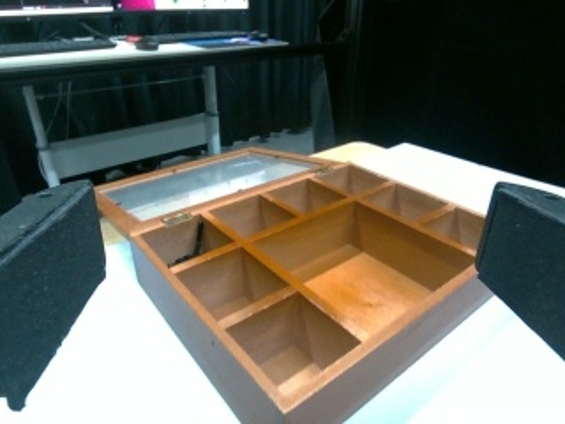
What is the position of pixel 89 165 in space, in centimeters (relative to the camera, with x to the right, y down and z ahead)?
(-84.1, -20.4, 161.9)

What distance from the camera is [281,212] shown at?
35.1 cm

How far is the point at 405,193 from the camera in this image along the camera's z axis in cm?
39.2

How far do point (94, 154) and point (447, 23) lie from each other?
1409mm

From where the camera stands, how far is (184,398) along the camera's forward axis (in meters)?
0.23

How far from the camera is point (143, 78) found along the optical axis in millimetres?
1957

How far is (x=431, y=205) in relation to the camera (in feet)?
1.22

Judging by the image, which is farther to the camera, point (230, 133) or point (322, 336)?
point (230, 133)

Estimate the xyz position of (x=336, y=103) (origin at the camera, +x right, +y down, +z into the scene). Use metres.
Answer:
(0.208, -0.423, 1.506)

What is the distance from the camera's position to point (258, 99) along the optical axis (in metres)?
2.51

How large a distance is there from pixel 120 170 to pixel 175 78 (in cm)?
59.4

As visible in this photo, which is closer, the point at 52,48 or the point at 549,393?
the point at 549,393

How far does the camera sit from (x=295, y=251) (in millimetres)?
333

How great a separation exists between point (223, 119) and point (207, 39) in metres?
0.92

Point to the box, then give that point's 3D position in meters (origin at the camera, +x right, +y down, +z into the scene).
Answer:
[311, 272], at (0.025, 0.054, 0.341)

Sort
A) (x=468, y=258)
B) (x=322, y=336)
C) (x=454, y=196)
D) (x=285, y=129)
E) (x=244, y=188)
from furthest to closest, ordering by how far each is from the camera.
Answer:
1. (x=285, y=129)
2. (x=454, y=196)
3. (x=244, y=188)
4. (x=468, y=258)
5. (x=322, y=336)

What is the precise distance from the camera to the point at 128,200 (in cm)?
40.7

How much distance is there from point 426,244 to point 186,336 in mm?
200
